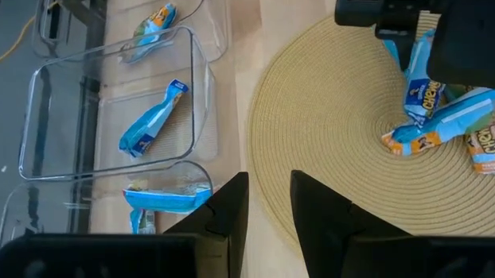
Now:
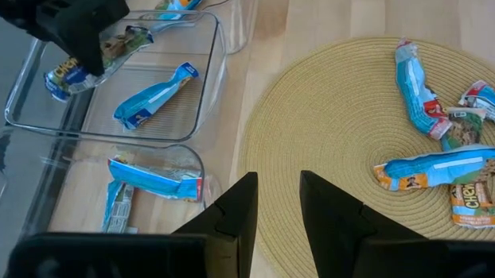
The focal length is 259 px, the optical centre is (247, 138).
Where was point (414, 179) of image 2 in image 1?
[425, 138]
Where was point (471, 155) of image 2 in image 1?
[478, 99]
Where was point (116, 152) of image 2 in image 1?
[129, 182]
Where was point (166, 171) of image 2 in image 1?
[180, 188]
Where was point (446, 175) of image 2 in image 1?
[456, 127]
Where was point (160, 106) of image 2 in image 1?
[160, 127]
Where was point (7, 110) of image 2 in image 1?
[21, 167]
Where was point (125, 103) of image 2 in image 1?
[126, 134]
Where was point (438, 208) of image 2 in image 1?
[458, 161]
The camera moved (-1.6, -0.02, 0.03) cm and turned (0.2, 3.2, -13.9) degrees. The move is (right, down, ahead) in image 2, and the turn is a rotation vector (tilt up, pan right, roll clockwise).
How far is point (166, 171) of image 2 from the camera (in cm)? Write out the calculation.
Same point in image 1: (180, 188)
Lens distortion: small
Without the rotation = (180, 188) rotated by (-0.2, -3.2, 13.9) degrees = (154, 170)
Parallax in x = 154 - 166 = -12 px
Pixels from centre = 154 - 247 = -93 px
Depth = (focal length · move right - pixels from centre · move ahead) / parallax = (259 · (-1.6) - (-93) · 0.03) / (-12) = (-414.4 - (-2.79)) / (-12) = -411.61 / (-12) = 34.3 cm
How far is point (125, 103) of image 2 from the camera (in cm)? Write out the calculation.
Same point in image 1: (126, 134)
Lens distortion: small
Without the rotation = (126, 134) rotated by (-0.2, -3.2, 13.9) degrees = (113, 103)
Parallax in x = 113 - 125 = -12 px
Pixels from centre = 113 - 247 = -134 px
Depth = (focal length · move right - pixels from centre · move ahead) / parallax = (259 · (-1.6) - (-134) · 0.03) / (-12) = (-414.4 - (-4.02)) / (-12) = -410.38 / (-12) = 34.2 cm
